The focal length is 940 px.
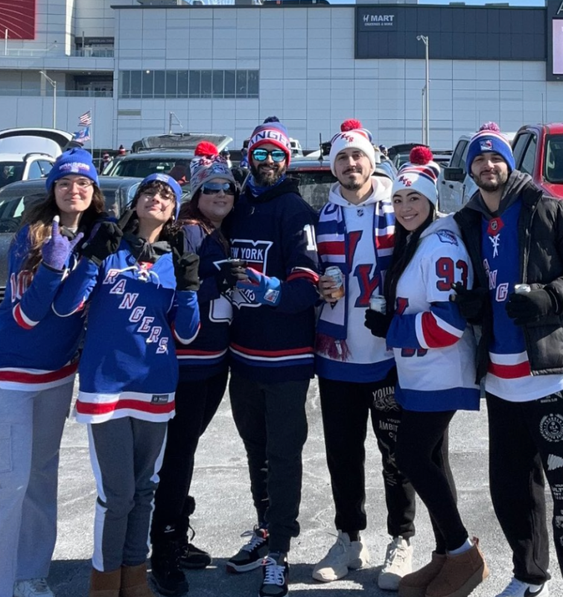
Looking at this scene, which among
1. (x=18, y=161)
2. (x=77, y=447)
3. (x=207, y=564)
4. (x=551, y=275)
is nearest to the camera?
(x=551, y=275)

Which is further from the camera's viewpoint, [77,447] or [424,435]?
[77,447]

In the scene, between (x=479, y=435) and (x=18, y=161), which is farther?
(x=18, y=161)

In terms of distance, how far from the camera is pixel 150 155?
1572cm

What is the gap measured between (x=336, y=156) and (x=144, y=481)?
68.1 inches

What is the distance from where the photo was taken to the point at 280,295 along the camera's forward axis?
4111 millimetres

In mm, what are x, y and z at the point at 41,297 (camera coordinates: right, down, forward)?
(-927, -4, 3618)

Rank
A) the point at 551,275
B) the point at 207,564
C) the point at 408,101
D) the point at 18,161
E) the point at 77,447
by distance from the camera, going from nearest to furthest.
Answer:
1. the point at 551,275
2. the point at 207,564
3. the point at 77,447
4. the point at 18,161
5. the point at 408,101

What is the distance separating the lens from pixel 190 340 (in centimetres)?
402

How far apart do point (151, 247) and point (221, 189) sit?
55 cm

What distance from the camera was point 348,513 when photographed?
4.59 metres

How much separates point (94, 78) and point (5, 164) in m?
64.9

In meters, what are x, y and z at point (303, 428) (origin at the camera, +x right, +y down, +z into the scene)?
(0.10, 0.60, 4.34)

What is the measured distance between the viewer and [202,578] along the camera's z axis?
4.53 m

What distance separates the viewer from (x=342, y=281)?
426 centimetres

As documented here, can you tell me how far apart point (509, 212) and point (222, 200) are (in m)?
1.31

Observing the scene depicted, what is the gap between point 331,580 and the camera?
4.47 meters

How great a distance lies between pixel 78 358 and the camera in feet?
13.2

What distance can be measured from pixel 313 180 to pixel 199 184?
410 cm

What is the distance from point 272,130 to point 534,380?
1637 millimetres

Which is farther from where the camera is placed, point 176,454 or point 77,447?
point 77,447

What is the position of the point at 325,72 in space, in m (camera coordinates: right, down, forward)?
(3.40, -17.63, 73.36)

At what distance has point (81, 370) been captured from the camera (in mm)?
3830
